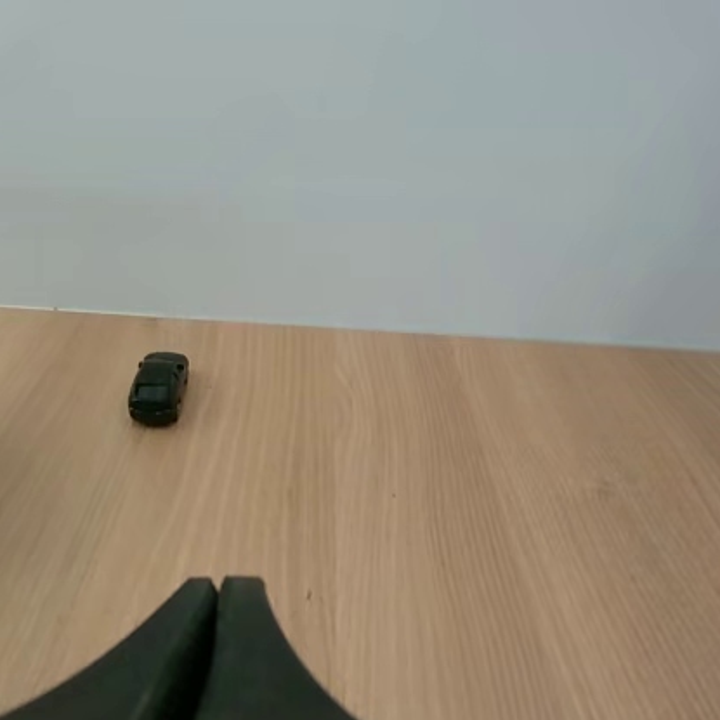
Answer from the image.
In this image, the depth of the small black car is roughly 0.376 metres.
The true width of the small black car is 0.030 metres.
